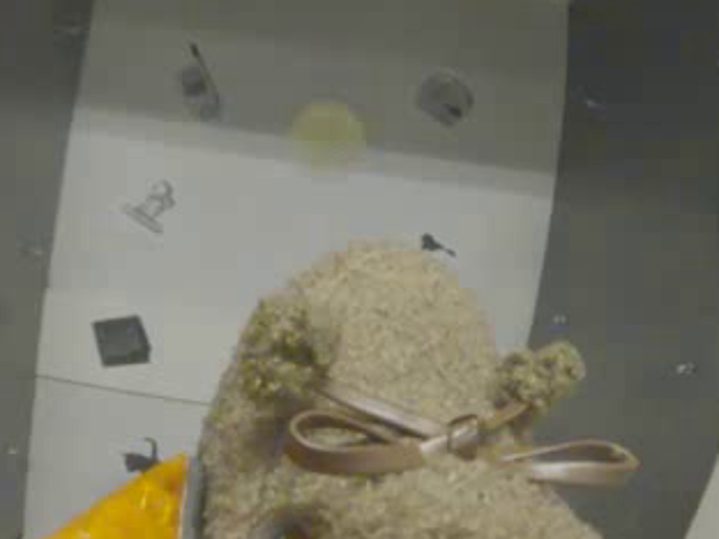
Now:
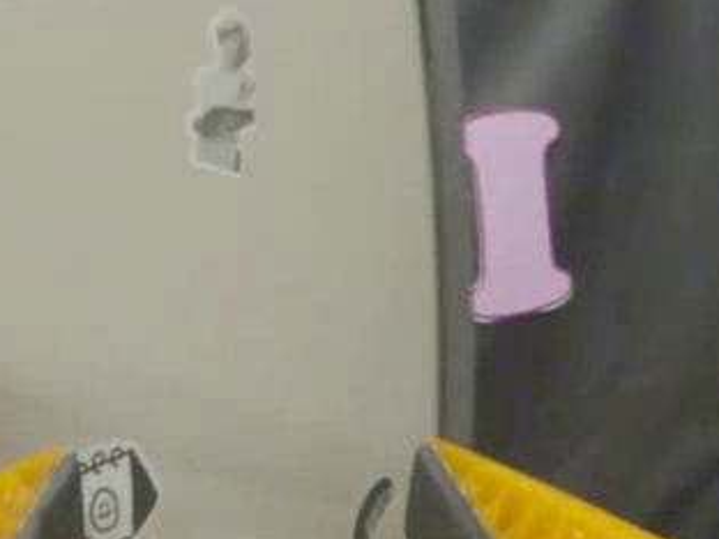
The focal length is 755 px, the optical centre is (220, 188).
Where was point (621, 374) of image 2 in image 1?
hidden
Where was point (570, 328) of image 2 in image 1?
hidden
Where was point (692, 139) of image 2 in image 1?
out of view
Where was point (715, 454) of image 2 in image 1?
out of view
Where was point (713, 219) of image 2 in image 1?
out of view
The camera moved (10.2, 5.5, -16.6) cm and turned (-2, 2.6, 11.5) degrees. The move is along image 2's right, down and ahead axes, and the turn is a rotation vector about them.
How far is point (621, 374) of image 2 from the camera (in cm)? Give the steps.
In image 1: hidden, so can't triangulate
Depth ≈ 97.5 cm
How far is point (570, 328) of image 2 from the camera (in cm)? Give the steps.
In image 1: hidden, so can't triangulate
Depth ≈ 97.6 cm
